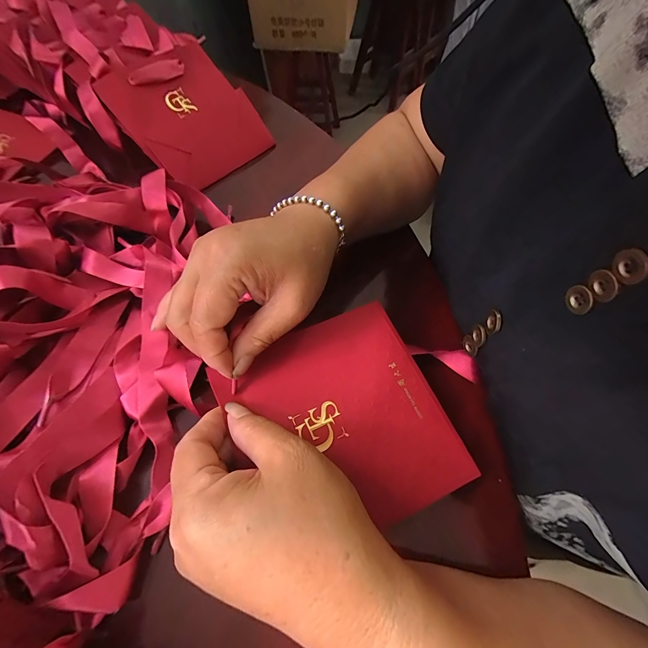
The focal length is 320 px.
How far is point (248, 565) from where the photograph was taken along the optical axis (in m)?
0.116

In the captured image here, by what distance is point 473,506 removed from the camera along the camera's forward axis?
222mm

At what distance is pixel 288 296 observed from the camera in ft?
0.612

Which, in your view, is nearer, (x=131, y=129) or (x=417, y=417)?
(x=417, y=417)

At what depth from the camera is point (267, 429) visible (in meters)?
0.162

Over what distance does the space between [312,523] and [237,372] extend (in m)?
0.104

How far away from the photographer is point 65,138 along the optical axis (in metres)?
0.387

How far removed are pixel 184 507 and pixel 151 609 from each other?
0.122 metres

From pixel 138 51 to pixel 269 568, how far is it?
50.8cm

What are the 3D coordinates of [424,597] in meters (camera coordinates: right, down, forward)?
(0.039, 0.106, 0.123)

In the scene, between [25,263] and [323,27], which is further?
[323,27]

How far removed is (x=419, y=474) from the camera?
0.653 feet

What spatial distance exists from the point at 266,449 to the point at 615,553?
0.205 m

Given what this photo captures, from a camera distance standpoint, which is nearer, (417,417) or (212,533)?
(212,533)

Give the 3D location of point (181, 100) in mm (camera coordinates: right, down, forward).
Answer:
(-162, -255, 362)

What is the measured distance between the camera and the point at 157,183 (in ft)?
0.960

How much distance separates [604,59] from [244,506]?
0.245 metres

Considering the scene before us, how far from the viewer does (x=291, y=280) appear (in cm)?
18.4

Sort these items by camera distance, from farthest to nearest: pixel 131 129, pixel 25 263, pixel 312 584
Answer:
pixel 131 129 → pixel 25 263 → pixel 312 584

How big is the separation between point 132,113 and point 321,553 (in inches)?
16.99

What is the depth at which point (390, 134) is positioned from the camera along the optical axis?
29.2 cm

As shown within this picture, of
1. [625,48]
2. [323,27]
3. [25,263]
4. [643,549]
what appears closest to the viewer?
[625,48]

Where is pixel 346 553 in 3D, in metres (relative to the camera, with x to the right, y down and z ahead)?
(0.008, 0.086, 0.119)
